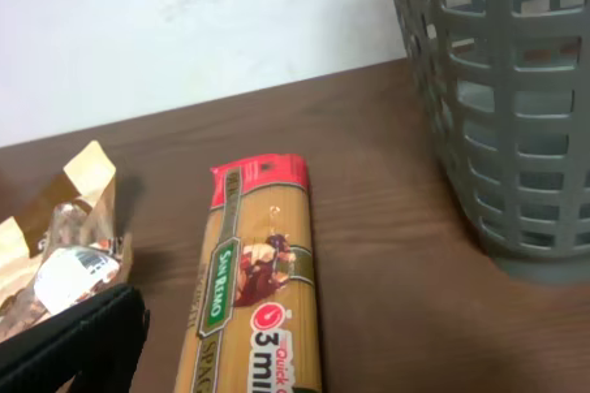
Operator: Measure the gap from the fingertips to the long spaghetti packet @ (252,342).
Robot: roughly 16.4 cm
